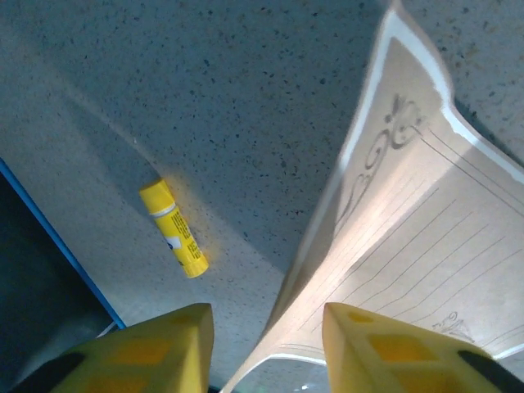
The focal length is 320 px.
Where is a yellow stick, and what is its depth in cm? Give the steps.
Pixel: (173, 230)
Opposite edges: (151, 185), (199, 275)
Apparent size = sqrt((199 - 151)**2 + (275 - 185)**2) = 102 px
Real size ~ 10.0 cm
Distance = focal length * real size / apparent size = 320 * 10.0 / 102 = 31.4 cm
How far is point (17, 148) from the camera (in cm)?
42.1
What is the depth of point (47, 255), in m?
0.562
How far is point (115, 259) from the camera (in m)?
0.450
